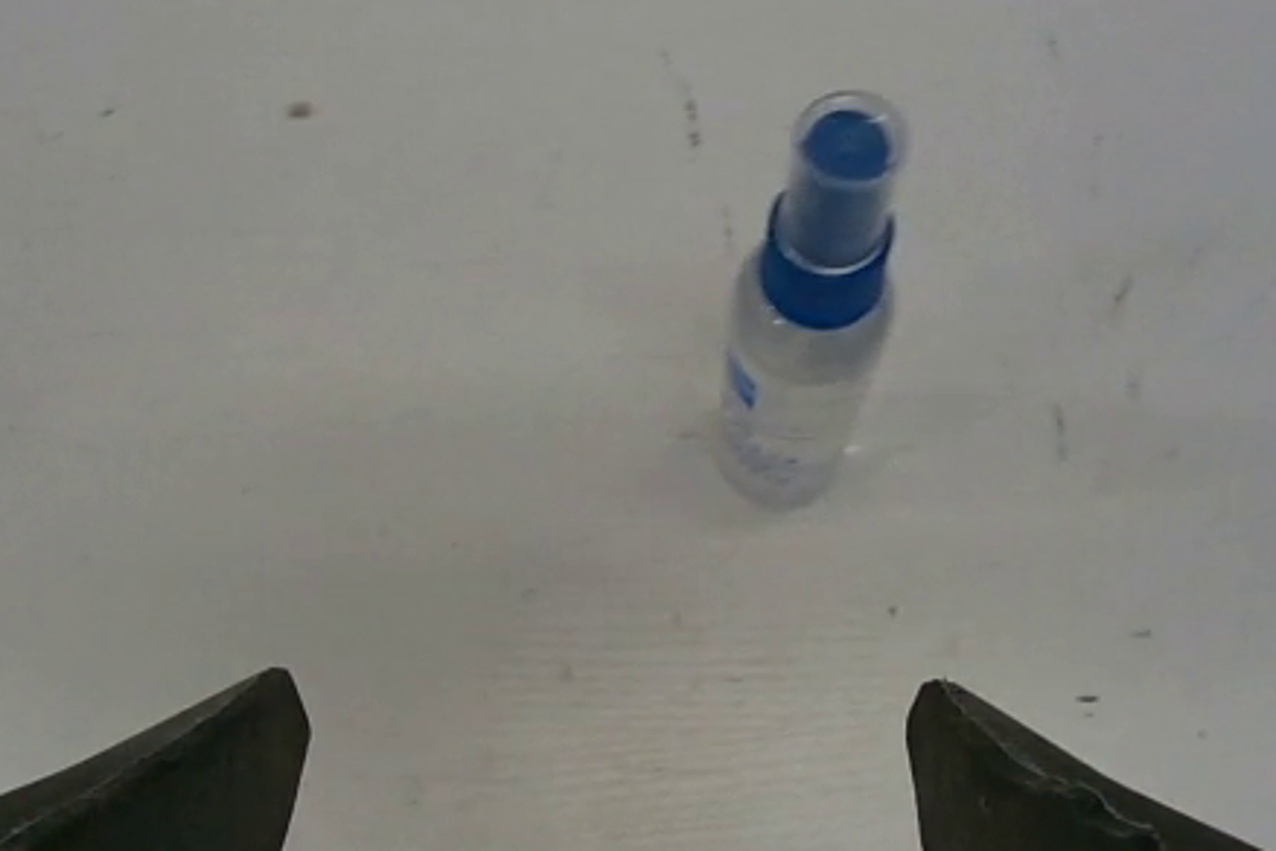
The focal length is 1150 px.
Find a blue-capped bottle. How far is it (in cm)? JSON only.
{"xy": [808, 330], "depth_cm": 20.6}
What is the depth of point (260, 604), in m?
0.288
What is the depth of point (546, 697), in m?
0.281
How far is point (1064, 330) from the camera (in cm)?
30.1
